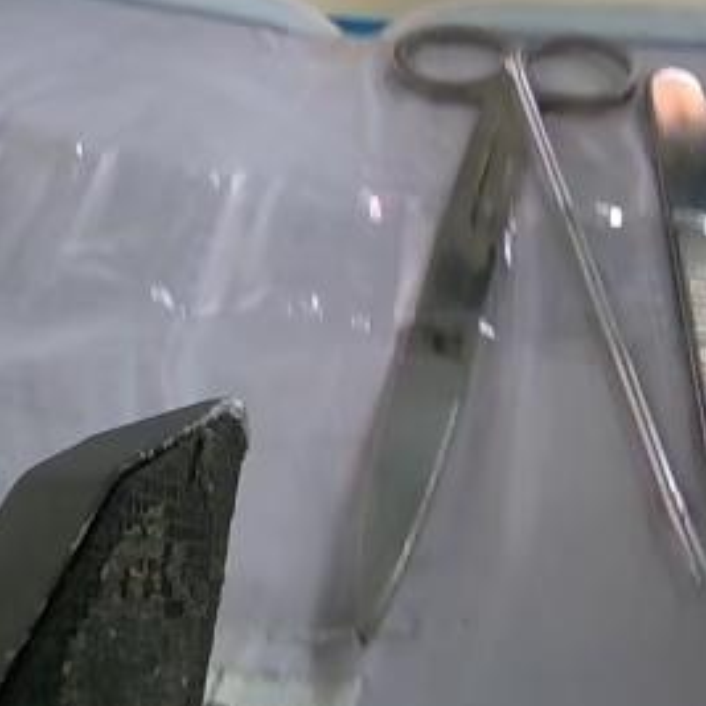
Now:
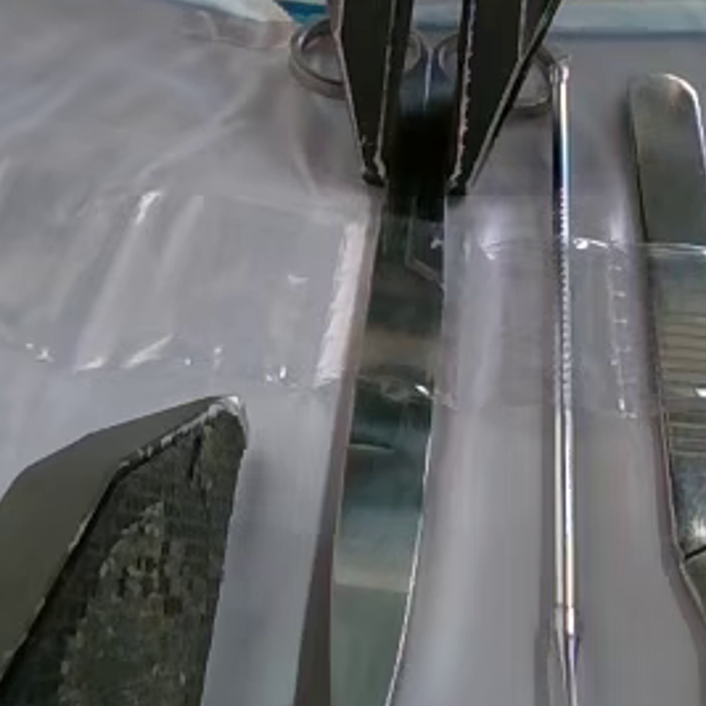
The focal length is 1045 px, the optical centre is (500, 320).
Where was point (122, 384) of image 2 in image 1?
[234, 327]
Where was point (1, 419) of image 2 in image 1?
[138, 355]
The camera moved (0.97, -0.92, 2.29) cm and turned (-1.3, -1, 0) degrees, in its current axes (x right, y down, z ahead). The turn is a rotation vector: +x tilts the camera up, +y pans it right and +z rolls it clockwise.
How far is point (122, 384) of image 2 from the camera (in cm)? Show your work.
Match in image 1: (234, 327)
Lens distortion: small
With the camera's turn undone = (234, 327) rotated by (1.3, 1, 0) degrees = (253, 303)
Shift in x = 253 - 122 = 131 px
Pixels from centre = 253 - 500 = -247 px
Depth = (focal length × move right - pixels from centre × move ahead) / shift = (1045 × 0.97 - (-247) × 2.29) / 131 = (1013.65 - (-565.63)) / 131 = 1579.28 / 131 = 12.1 cm
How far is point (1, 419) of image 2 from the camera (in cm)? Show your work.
Match in image 1: (138, 355)
Lens distortion: small
With the camera's turn undone = (138, 355) rotated by (1.3, 1, 0) degrees = (158, 331)
Shift in x = 158 - 1 = 157 px
Pixels from centre = 158 - 500 = -342 px
Depth = (focal length × move right - pixels from centre × move ahead) / shift = (1045 × 0.97 - (-342) × 2.29) / 157 = (1013.65 - (-783.18)) / 157 = 1796.83 / 157 = 11.4 cm
